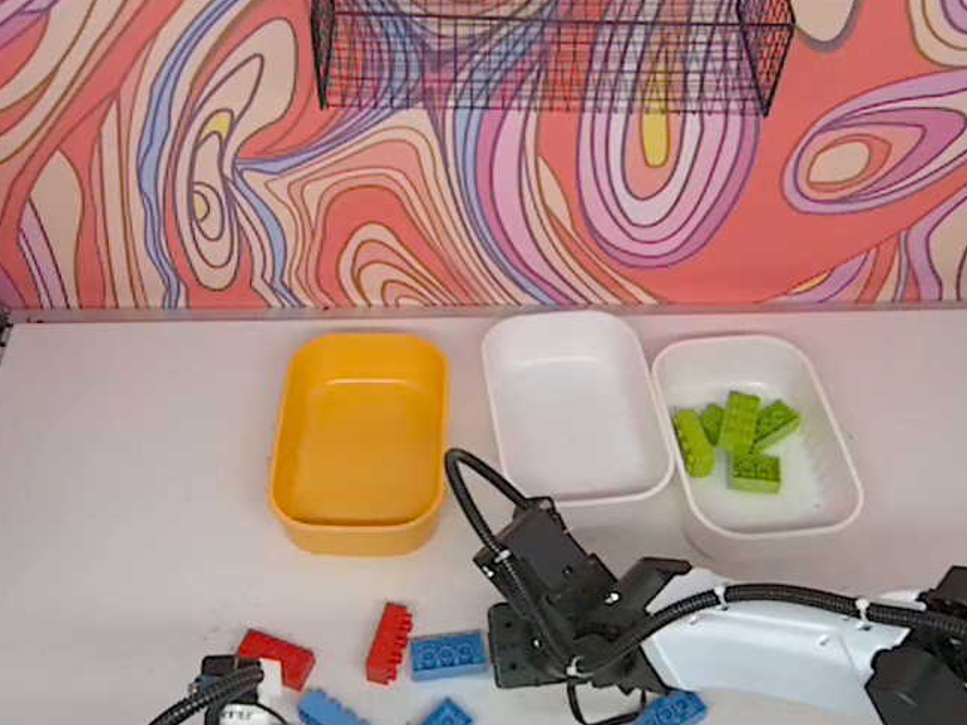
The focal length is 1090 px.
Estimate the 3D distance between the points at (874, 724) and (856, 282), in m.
0.856
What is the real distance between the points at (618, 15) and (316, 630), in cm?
64.0
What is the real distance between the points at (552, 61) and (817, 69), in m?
0.257
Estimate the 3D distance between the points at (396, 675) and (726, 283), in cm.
60.4
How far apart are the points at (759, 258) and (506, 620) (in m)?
0.593
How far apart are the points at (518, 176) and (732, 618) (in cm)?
66.3
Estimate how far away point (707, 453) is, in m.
1.086
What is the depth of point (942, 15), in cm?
103.5
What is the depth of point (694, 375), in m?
1.142
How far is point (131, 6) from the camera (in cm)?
101.2
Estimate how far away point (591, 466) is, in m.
1.128
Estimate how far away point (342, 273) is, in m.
1.250
